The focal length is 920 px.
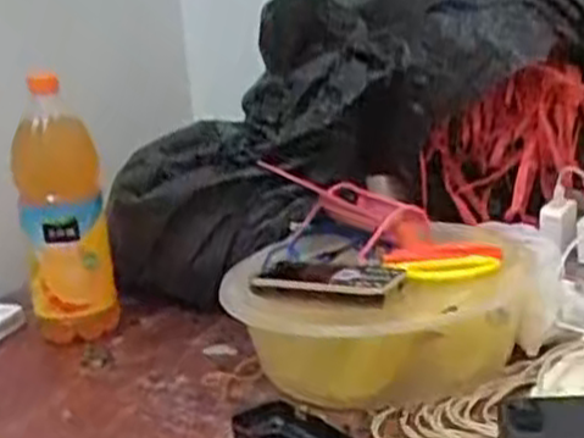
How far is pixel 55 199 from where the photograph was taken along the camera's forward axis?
935 mm

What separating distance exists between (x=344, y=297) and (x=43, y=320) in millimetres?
393

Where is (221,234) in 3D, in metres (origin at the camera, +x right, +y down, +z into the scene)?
(-0.075, 0.017, 0.989)

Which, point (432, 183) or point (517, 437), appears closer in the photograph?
point (517, 437)

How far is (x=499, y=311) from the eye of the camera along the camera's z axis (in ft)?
2.38

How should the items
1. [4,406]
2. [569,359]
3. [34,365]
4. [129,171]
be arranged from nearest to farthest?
1. [569,359]
2. [4,406]
3. [34,365]
4. [129,171]

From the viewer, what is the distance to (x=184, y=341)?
0.92m

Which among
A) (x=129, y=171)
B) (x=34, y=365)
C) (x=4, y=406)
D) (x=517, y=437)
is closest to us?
(x=517, y=437)

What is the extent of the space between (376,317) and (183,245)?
1.175 ft

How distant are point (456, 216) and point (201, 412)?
0.44m

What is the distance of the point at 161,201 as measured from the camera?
39.90 inches

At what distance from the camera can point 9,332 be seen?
3.246 feet

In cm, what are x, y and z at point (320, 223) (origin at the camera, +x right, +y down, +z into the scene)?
(2.7, 0.5, 89.7)

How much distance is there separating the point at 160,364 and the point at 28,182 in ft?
0.79

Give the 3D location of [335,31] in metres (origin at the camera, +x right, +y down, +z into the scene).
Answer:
(0.052, -0.220, 1.075)

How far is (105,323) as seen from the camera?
0.95 metres

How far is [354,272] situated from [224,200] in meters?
0.25

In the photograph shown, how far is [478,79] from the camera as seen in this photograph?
1.02 m

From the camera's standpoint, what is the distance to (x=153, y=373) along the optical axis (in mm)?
868

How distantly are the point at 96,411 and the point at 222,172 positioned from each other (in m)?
0.28

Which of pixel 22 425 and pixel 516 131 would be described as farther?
pixel 516 131

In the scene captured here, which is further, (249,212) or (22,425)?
(249,212)

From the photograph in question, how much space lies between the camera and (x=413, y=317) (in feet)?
2.33
